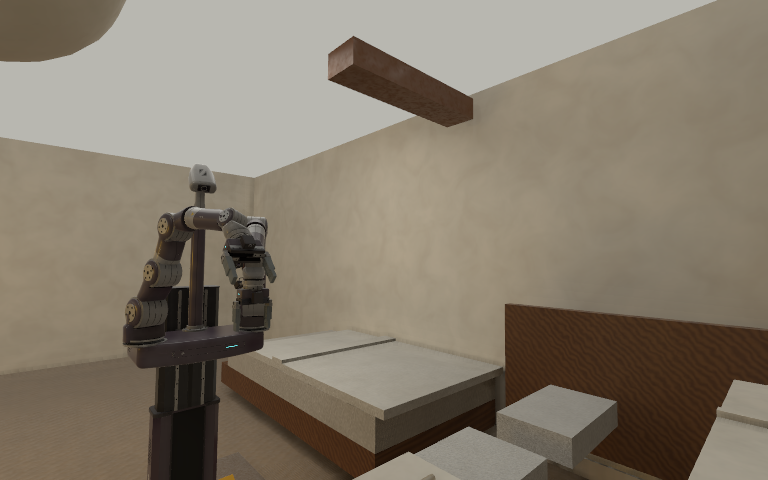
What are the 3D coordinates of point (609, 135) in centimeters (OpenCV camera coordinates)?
(156.9, -72.7, 255.7)

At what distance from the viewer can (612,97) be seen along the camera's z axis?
2553 millimetres

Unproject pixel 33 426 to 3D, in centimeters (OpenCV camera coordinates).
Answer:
(-311.7, 165.8, 326.8)

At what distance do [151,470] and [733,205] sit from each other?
3136 mm

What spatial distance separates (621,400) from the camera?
212.5 cm

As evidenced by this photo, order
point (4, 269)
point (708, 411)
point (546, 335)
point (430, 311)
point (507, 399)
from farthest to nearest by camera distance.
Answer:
point (4, 269), point (430, 311), point (507, 399), point (546, 335), point (708, 411)

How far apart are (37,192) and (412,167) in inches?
200.78

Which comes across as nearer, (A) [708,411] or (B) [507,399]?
(A) [708,411]

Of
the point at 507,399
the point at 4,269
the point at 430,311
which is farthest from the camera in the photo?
the point at 4,269

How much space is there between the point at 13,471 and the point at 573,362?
12.804ft

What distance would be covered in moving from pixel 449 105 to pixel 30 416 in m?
4.768

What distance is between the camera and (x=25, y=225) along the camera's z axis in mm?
4882

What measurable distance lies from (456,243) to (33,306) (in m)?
5.619

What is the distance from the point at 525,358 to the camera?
2.558 metres

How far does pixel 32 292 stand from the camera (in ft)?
16.093

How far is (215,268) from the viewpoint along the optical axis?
21.278 ft

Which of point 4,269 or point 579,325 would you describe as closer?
point 579,325

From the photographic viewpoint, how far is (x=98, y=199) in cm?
541.2

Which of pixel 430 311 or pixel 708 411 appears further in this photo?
pixel 430 311

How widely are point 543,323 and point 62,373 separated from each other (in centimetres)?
583.9

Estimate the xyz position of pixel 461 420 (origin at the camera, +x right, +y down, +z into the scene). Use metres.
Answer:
(0.588, 1.369, 2.787)

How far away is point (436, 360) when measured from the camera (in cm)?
325.1

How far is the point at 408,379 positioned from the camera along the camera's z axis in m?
2.728
